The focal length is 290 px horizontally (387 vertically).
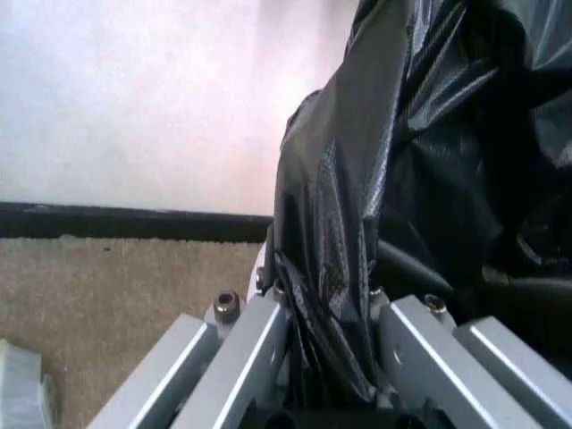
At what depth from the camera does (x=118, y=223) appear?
0.438 meters

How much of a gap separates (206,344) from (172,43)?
0.975ft

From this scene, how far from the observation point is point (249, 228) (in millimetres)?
510

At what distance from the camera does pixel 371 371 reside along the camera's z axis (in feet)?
0.269

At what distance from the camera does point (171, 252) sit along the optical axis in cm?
47.1

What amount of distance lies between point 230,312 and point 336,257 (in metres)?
0.035

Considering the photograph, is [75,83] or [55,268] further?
[55,268]

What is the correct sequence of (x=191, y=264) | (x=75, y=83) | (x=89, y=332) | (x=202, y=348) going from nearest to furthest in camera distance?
(x=202, y=348) < (x=75, y=83) < (x=89, y=332) < (x=191, y=264)

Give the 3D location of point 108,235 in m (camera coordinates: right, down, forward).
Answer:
(-0.272, 0.023, 0.444)

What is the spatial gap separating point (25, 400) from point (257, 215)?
0.335 meters

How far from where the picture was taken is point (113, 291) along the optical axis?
0.412m

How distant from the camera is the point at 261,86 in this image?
357 millimetres

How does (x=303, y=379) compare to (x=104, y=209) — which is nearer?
(x=303, y=379)

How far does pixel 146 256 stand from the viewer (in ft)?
1.488

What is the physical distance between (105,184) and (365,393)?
0.422 m

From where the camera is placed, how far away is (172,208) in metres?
0.450

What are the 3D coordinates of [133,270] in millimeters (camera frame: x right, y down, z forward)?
(-229, 62, 437)
